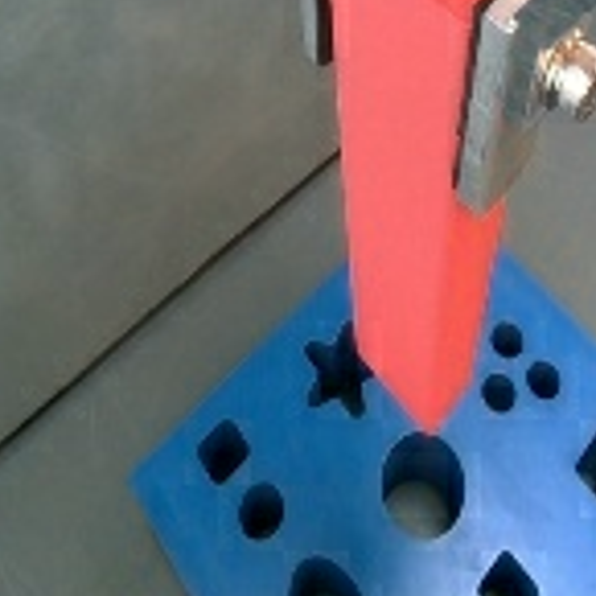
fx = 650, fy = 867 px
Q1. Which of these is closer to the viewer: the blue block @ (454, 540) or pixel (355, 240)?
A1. Pixel (355, 240)

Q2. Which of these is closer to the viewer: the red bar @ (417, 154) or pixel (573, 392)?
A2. The red bar @ (417, 154)

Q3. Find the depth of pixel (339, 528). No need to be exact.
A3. 33 centimetres

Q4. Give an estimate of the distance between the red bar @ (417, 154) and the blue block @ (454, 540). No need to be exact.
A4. 21 centimetres

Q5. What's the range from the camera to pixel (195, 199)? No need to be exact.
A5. 45 centimetres

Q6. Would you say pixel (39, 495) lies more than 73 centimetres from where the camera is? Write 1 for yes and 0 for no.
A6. 0

